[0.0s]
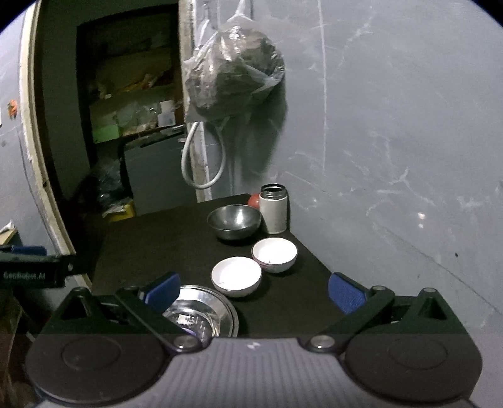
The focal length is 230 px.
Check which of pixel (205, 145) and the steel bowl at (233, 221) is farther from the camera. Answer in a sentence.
Pixel (205, 145) is deeper.

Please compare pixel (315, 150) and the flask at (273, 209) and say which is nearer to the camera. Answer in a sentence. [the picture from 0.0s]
Pixel (315, 150) sits closer.

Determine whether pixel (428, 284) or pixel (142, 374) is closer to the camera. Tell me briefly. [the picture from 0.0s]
Closer: pixel (142, 374)

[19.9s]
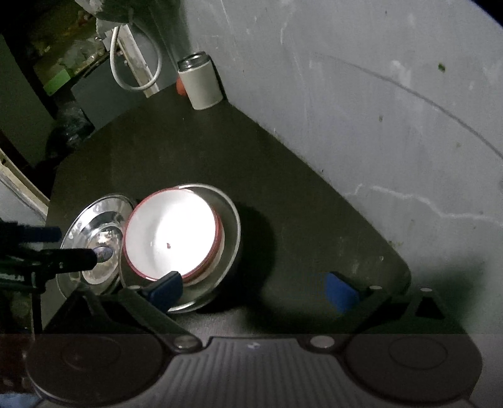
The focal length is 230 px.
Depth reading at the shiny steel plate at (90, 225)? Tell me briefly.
10.7 in or so.

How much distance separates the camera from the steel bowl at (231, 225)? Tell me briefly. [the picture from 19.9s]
Maybe 7.5 in.

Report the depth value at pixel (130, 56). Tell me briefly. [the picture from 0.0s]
58.8 in or so.

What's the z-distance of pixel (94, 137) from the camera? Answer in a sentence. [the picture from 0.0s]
It's about 63.5 in away.

